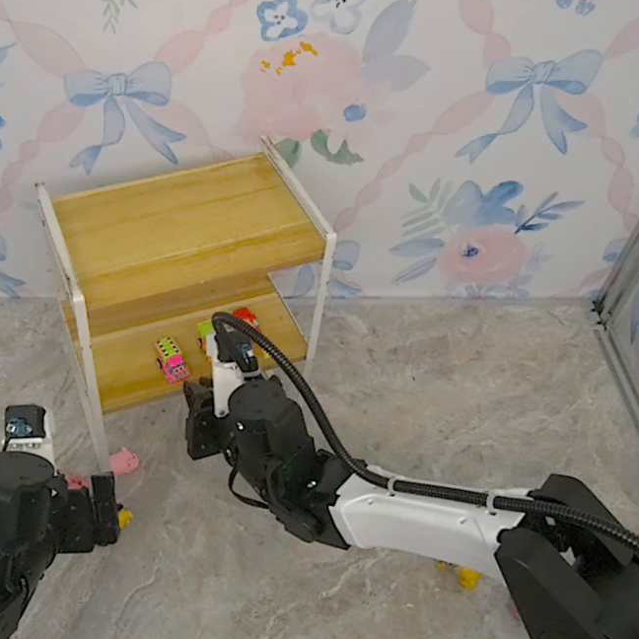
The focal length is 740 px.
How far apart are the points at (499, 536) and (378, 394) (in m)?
0.59
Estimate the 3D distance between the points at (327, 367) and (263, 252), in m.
0.38
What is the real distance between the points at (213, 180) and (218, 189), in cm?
2.1
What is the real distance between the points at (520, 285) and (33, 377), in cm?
82.3
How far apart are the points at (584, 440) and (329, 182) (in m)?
0.53
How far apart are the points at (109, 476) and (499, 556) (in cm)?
36.3
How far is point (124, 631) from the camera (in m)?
0.89
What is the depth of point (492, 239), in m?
1.18
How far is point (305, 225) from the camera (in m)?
0.85
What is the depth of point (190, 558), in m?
0.95
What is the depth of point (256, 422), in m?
0.69
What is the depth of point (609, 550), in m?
0.53
